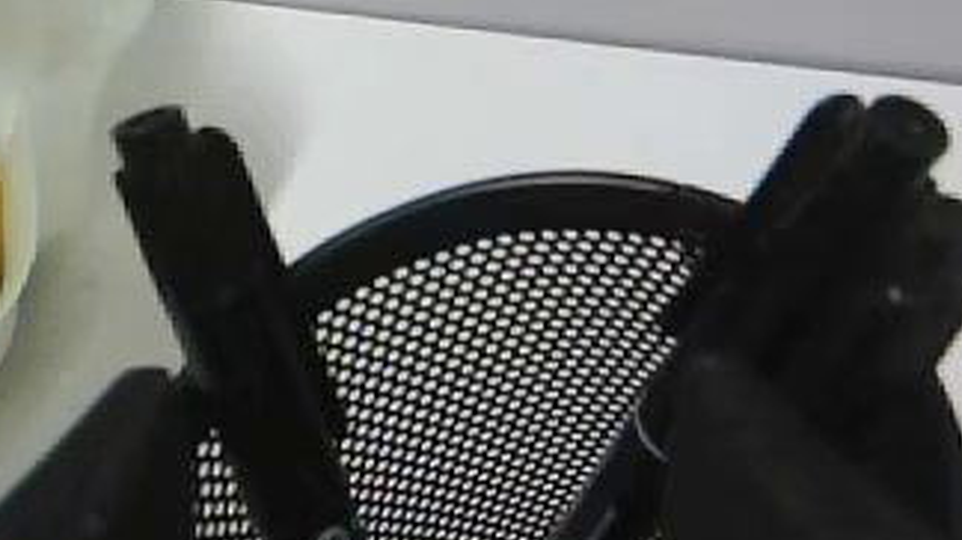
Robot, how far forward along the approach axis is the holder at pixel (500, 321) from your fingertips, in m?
Approximately 0.044 m.
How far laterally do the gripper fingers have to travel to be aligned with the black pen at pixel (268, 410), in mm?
From here, 13 mm to the left.
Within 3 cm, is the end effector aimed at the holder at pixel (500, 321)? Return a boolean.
true
